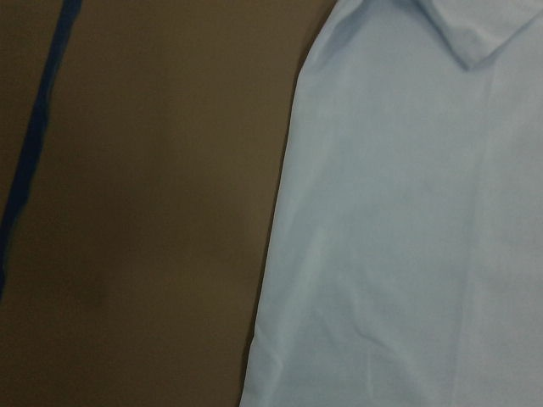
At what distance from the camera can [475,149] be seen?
265 millimetres

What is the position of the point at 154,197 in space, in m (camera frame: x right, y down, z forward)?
(-0.067, -0.004, 0.225)

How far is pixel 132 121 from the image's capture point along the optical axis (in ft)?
0.741

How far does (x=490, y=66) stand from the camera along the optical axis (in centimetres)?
27.0

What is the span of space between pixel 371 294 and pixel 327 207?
2.41 inches

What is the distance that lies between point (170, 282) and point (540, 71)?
0.939ft

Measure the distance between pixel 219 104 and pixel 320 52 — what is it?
73 mm

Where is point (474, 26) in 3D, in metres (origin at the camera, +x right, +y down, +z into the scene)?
(0.138, -0.122, 0.268)

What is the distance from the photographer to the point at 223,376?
0.227 metres

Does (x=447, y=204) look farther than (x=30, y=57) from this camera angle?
Yes

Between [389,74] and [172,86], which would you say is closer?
[172,86]

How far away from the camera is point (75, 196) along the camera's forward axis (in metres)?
0.218

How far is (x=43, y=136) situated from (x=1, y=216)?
49 millimetres

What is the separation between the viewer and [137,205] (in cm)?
22.3

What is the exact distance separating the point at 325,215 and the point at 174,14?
15.1 cm

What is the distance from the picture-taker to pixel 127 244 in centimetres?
22.1

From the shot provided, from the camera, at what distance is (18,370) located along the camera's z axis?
207mm

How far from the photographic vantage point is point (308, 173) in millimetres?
243

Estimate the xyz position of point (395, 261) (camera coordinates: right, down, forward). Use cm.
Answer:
(7.9, 3.5, 25.1)

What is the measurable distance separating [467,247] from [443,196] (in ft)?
0.123
